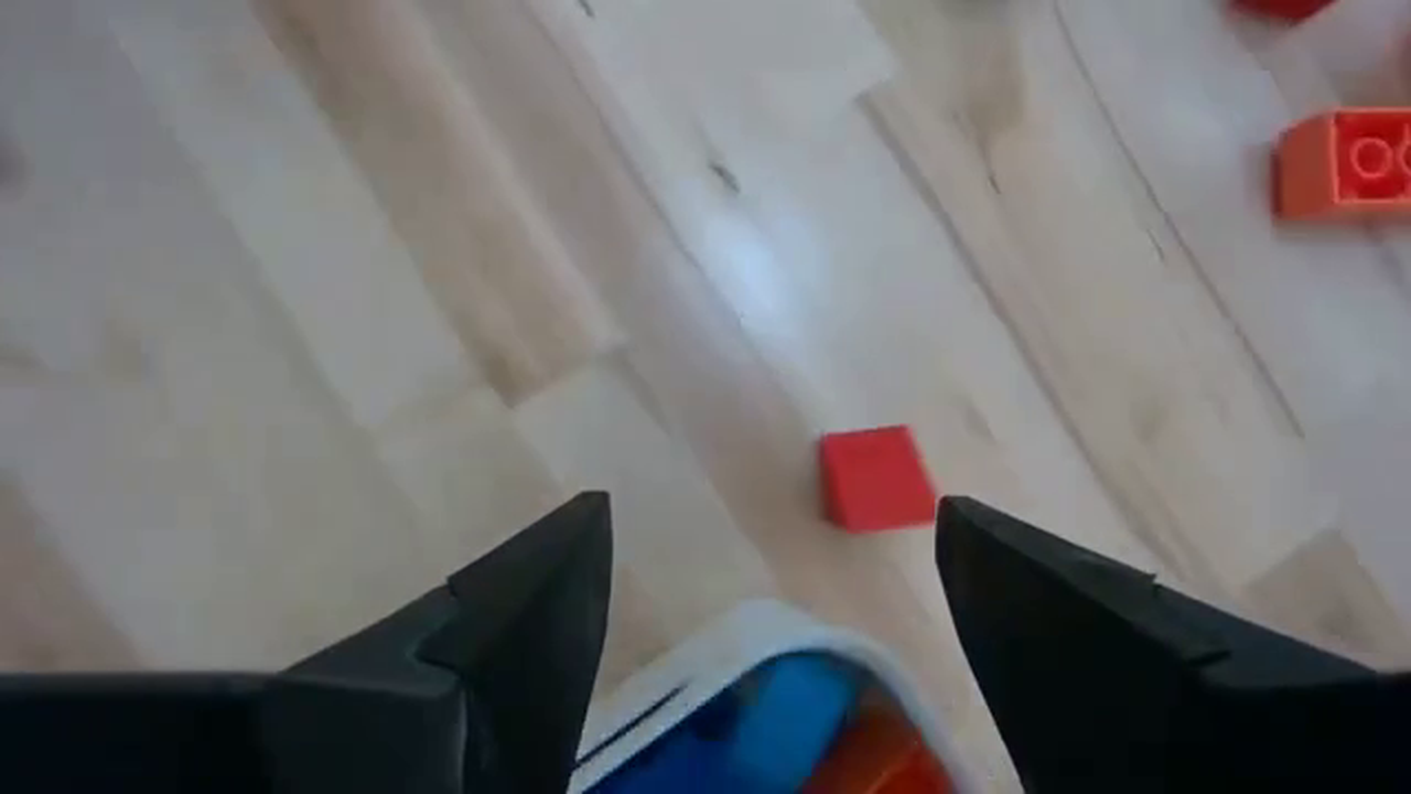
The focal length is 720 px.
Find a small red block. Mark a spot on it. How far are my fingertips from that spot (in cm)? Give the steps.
Where the fingertips would meet: pixel (789, 522), depth ≈ 10.9 cm
Small red block: pixel (880, 479), depth ≈ 22.5 cm
Ahead = object depth − fingertip depth = 22.5 − 10.9 = 11.6 cm
Right of the fingertips ≈ 4.0 cm
Down from the fingertips ≈ 0.6 cm
Distance = √(ahead² + right² + down²) = √(11.6² + 4.0² + 0.6²) = 12.3 cm
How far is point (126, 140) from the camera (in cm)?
23.7
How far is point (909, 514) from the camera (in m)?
0.216
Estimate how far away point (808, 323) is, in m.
0.244
